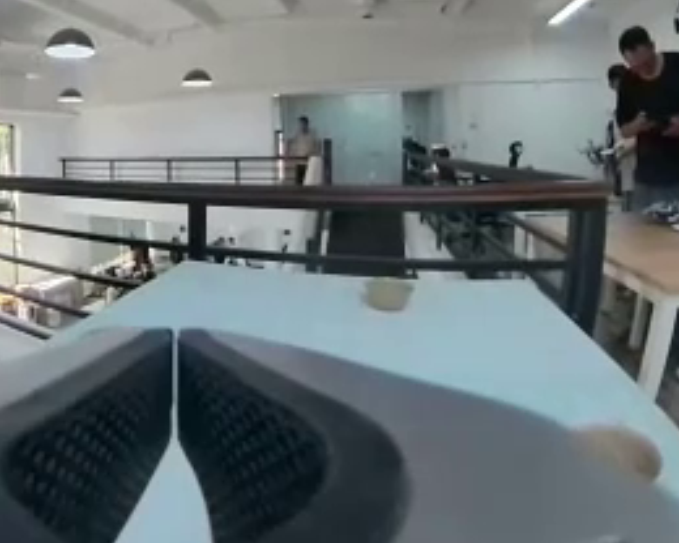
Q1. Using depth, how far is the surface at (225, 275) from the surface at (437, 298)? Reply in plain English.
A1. That's roughly 548 millimetres.

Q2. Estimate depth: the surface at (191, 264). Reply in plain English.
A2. Somewhere near 1157 millimetres.

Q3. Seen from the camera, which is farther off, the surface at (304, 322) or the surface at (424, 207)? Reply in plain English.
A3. The surface at (424, 207) is farther.

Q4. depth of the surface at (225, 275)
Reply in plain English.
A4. Roughly 1101 millimetres from the viewpoint.

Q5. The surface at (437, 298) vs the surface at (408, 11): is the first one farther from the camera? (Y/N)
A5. N

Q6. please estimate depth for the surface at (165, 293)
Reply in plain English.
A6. It's roughly 922 millimetres from the lens.

